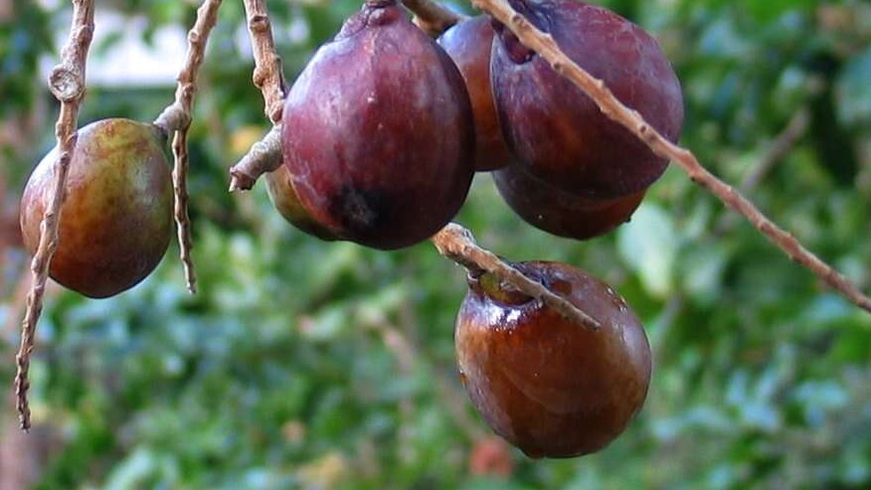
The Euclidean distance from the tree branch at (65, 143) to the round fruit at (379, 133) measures 3.2 cm.
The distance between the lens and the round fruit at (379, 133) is 18.8 cm.
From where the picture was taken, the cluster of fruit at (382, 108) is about 18.8 cm away.
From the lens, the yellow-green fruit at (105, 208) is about 21.3 cm away.
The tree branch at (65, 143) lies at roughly 19.9 cm from the camera.
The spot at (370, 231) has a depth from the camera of 19.1 cm.
